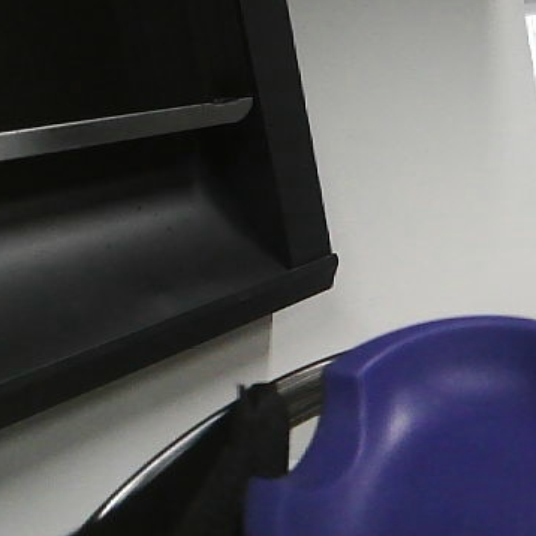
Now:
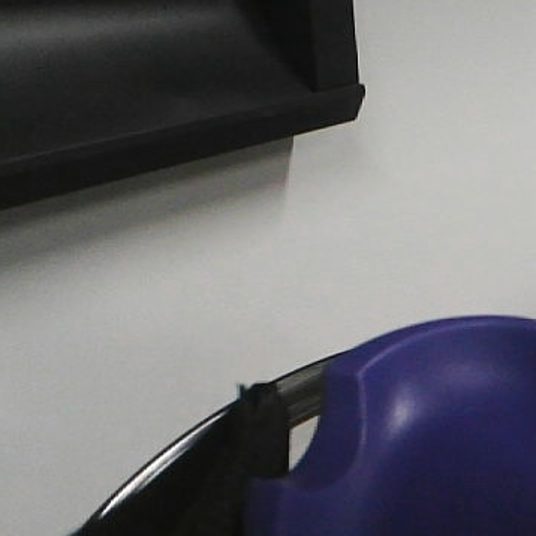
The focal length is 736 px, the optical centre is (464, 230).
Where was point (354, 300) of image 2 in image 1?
hidden
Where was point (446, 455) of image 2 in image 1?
moved
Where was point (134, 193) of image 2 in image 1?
[115, 391]
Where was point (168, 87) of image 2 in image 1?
[145, 286]
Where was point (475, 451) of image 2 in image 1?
moved
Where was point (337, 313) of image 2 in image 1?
hidden
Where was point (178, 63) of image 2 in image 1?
[155, 261]
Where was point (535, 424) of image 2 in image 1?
moved
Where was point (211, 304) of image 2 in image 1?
hidden
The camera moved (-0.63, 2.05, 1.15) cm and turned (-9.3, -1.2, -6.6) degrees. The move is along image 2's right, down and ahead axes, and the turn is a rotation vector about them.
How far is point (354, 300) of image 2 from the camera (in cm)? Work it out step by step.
In image 1: hidden, so can't triangulate
Depth by eye ≈ 58.1 cm
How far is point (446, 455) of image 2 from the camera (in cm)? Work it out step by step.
In image 1: it moved, so can't triangulate
Depth by eye ≈ 10.8 cm
